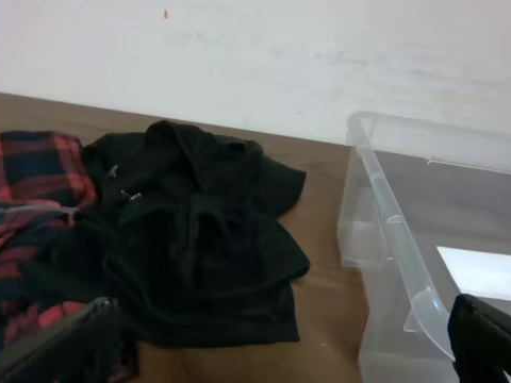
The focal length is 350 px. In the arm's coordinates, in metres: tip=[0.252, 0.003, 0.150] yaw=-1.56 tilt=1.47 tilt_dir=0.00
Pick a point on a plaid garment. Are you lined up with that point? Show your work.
Plaid garment: pixel (14, 184)
Going straight down, the gripper lands: below the picture
Gap right in the picture ≈ -0.233 m
Gap up in the picture ≈ 0.216 m
Picture right, in the arm's axes = (cos(yaw), sin(yaw)) = (cos(-1.56), sin(-1.56)) = (0.011, -1.000)
Picture up, in the arm's axes = (-sin(yaw), cos(yaw)) = (1.000, 0.011)
Move = gap right * picture right + gap up * picture up = -0.233 * (0.011, -1.000) + 0.216 * (1.000, 0.011) = (0.213, 0.235) m
Target = tip + move = (0.252, 0.003) + (0.213, 0.235) = (0.465, 0.238) m
Length of the move = sqrt(0.213^2 + 0.235^2) = 0.317 m
Lined up (within 0.02 m)? 0.317 >= 0.02, so no
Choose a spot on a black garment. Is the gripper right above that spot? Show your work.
Black garment: pixel (180, 248)
Going straight down, the gripper lands: below the picture
Gap right in the picture ≈ -0.059 m
Gap up in the picture ≈ 0.150 m
Picture right, in the arm's axes = (cos(yaw), sin(yaw)) = (cos(-1.56), sin(-1.56)) = (0.011, -1.000)
Picture up, in the arm's axes = (-sin(yaw), cos(yaw)) = (1.000, 0.011)
Move = gap right * picture right + gap up * picture up = -0.059 * (0.011, -1.000) + 0.150 * (1.000, 0.011) = (0.149, 0.061) m
Target = tip + move = (0.252, 0.003) + (0.149, 0.061) = (0.401, 0.064) m
Length of the move = sqrt(0.149^2 + 0.061^2) = 0.161 m
Lined up (within 0.02 m)? 0.161 >= 0.02, so no
